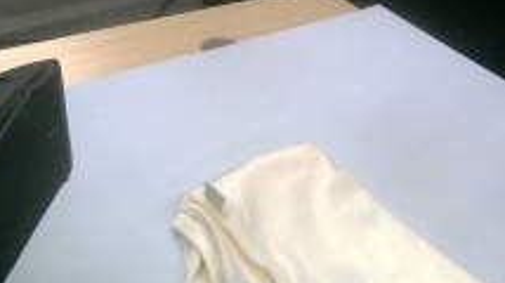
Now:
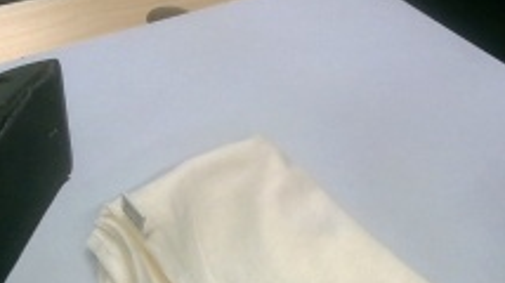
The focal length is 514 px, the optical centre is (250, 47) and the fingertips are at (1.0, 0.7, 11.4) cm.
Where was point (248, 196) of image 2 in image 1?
[304, 191]
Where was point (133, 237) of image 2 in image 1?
[213, 217]
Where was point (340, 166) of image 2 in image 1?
[379, 171]
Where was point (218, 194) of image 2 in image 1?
[278, 187]
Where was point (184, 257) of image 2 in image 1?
[254, 235]
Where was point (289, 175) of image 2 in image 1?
[336, 176]
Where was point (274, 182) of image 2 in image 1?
[325, 181]
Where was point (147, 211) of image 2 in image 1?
[226, 195]
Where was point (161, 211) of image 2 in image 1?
[236, 197]
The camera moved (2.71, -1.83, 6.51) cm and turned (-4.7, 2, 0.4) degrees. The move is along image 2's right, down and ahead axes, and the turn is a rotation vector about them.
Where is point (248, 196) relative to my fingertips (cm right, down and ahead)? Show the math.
In image 1: (304, 191)
Lens distortion: small
Corrected for the turn = (304, 191) rotated by (4.7, -2, -0.4) degrees = (286, 146)
Parallax in y = 146 - 196 = -50 px
Pixels from centre = 146 - 47 = 99 px
Depth = (focal length * move down - pixels from centre * move ahead) / parallax = (514 * (-1.83) - 99 * 6.51) / (-50) = (-940.62 - 644.49) / (-50) = -1585.11 / (-50) = 31.7 cm
Right of the camera = (x - centre x) * depth / focal length = (248 - 250) * 31.7 / 514 = -0.1 cm
Down from the camera = (y - centre y) * depth / focal length = (196 - 47) * 31.7 / 514 = 9.2 cm
Offset = (right, down, depth) - fingertips = (-0.1, 9.2, 31.7) - (1.0, 0.7, 11.4) = (-1.1, 8.5, 20.3) cm
If I closed now, would that point be between the fingertips? no
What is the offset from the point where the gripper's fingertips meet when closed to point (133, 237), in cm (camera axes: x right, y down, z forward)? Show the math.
In image 1: (213, 217)
Lens distortion: small
Corrected for the turn = (213, 217) rotated by (4.7, -2, -0.4) degrees = (197, 172)
Parallax in y = 172 - 237 = -65 px
Pixels from centre = 172 - 47 = 125 px
Depth = (focal length * move down - pixels from centre * move ahead) / parallax = (514 * (-1.83) - 125 * 6.51) / (-65) = (-940.62 - 813.75) / (-65) = -1754.37 / (-65) = 27.0 cm
Right of the camera = (x - centre x) * depth / focal length = (133 - 250) * 27.0 / 514 = -6.1 cm
Down from the camera = (y - centre y) * depth / focal length = (237 - 47) * 27.0 / 514 = 10.0 cm
Offset = (right, down, depth) - fingertips = (-6.1, 10.0, 27.0) - (1.0, 0.7, 11.4) = (-7.1, 9.3, 15.6) cm
If I closed now, would that point be between the fingertips? no
